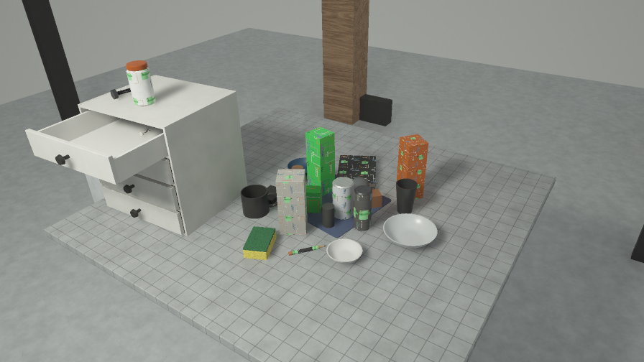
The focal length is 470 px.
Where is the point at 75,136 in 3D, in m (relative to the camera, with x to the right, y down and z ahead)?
(-0.721, -0.130, 1.378)

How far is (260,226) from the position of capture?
4.750ft

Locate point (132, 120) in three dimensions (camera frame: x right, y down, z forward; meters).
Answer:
(-0.517, -0.166, 1.283)

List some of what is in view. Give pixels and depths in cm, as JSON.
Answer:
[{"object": "sponge", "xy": [259, 243], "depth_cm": 132.1}, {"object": "box", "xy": [320, 158], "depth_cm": 150.5}, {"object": "cup", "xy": [405, 195], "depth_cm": 143.7}, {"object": "jar", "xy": [140, 82], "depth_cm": 131.7}]

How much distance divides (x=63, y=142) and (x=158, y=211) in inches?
13.14

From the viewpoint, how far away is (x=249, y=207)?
146.4cm

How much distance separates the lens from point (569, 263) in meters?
2.523

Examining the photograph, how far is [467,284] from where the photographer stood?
47.85 inches

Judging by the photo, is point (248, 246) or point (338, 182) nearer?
point (248, 246)

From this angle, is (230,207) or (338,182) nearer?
(338,182)

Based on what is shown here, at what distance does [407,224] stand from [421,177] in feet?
0.602

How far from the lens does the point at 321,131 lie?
4.976 feet

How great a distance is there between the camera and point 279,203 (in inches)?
53.02

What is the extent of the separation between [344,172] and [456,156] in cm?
45.7

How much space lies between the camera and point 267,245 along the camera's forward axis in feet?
4.305

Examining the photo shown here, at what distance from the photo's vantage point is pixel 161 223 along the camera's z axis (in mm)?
1432

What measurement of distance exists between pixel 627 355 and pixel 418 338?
1493 millimetres

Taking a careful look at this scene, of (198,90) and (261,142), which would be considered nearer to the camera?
(198,90)
